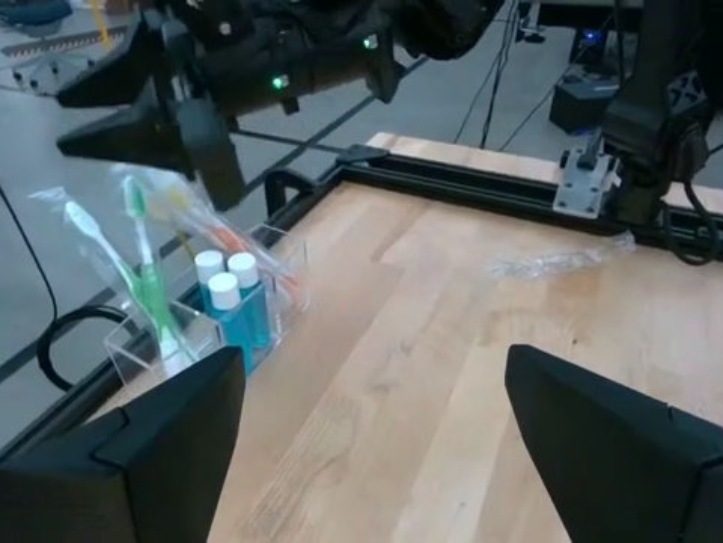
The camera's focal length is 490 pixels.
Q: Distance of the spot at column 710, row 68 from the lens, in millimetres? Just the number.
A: 488
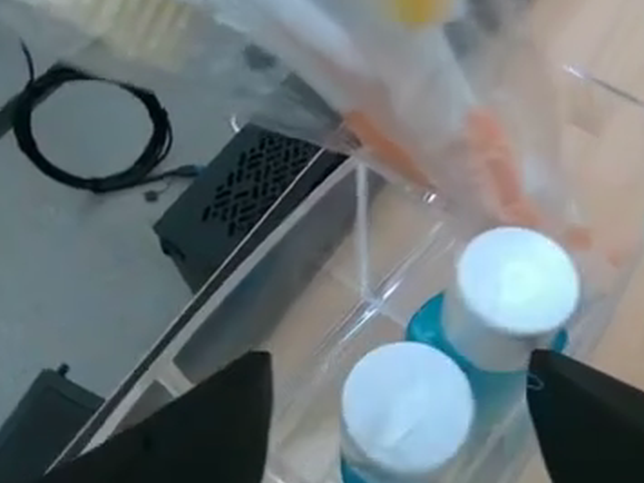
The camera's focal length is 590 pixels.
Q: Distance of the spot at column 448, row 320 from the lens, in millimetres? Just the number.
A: 117
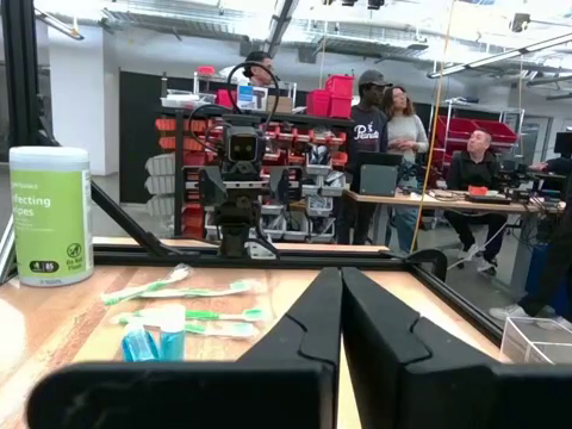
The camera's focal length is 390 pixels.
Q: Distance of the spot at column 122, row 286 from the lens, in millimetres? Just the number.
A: 636
